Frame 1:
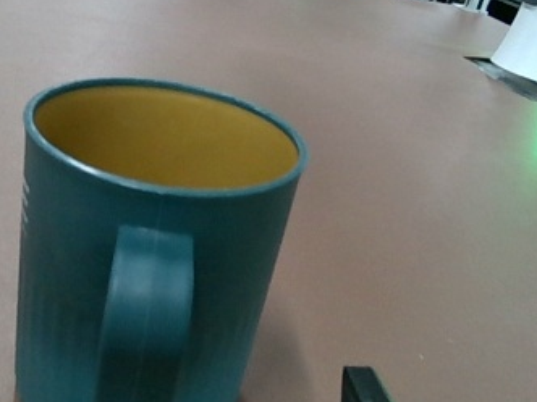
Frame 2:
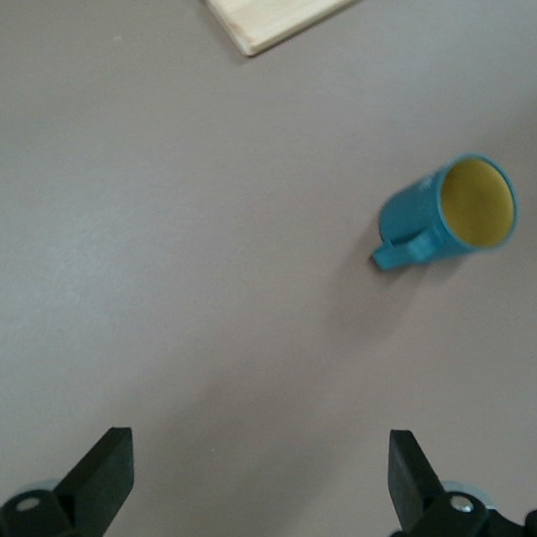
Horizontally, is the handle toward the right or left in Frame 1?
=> left
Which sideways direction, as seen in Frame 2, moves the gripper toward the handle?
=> right
